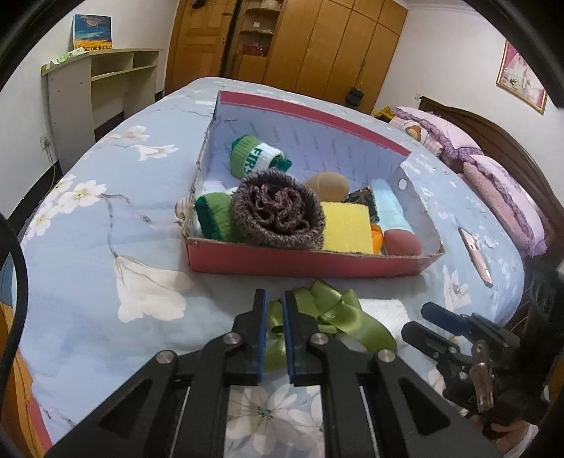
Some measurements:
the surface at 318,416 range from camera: 111 millimetres
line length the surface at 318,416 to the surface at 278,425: 32 millimetres
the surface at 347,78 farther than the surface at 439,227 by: 1825 millimetres
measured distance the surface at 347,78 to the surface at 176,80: 2439 millimetres
